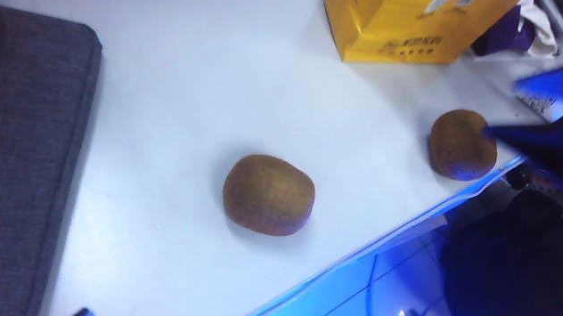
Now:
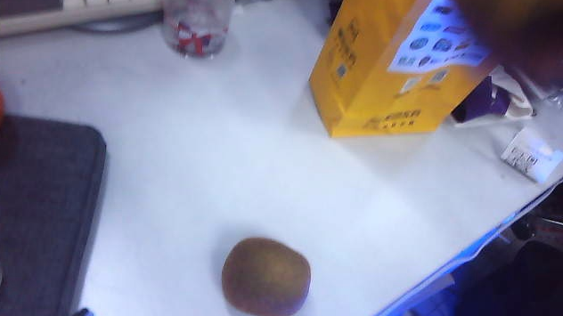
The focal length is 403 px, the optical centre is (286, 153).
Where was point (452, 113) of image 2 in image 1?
[473, 45]
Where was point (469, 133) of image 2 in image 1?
[488, 68]
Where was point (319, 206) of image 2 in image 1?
[326, 130]
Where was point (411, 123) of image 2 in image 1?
[429, 51]
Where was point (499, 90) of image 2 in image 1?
[526, 23]
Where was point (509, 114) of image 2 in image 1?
[531, 51]
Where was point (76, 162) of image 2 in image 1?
[68, 61]
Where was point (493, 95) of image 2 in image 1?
[519, 28]
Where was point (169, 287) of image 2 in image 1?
[168, 198]
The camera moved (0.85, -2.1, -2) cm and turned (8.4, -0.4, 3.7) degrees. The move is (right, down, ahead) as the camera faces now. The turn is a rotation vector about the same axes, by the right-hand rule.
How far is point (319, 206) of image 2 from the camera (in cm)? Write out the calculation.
In image 1: (326, 130)
Lens distortion: small
Without the rotation = (326, 130) rotated by (-8.4, 0.4, -3.7) degrees = (329, 187)
Parallax in y = 187 − 206 = -19 px
Pixels from centre = 187 − 153 = 34 px
Depth = (focal length × move down − pixels from centre × move ahead) ÷ parallax = (403 × (-2.1) − 34 × (-2)) ÷ (-19) = (-846.3 − (-68)) ÷ (-19) = -778.3 ÷ (-19) = 41.0 cm
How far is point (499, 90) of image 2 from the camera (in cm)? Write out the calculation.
In image 1: (526, 23)
Lens distortion: small
Without the rotation = (526, 23) rotated by (-8.4, 0.4, -3.7) degrees = (514, 71)
Parallax in y = 71 − 90 = -19 px
Pixels from centre = 71 − 153 = -82 px
Depth = (focal length × move down − pixels from centre × move ahead) ÷ parallax = (403 × (-2.1) − (-82) × (-2)) ÷ (-19) = (-846.3 − 164) ÷ (-19) = -1010.3 ÷ (-19) = 53.2 cm
